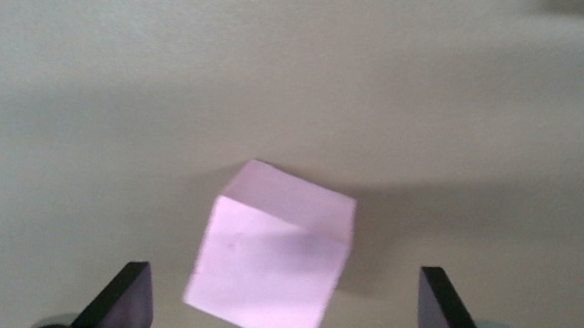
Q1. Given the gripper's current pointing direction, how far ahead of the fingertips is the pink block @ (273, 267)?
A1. 3.9 centimetres

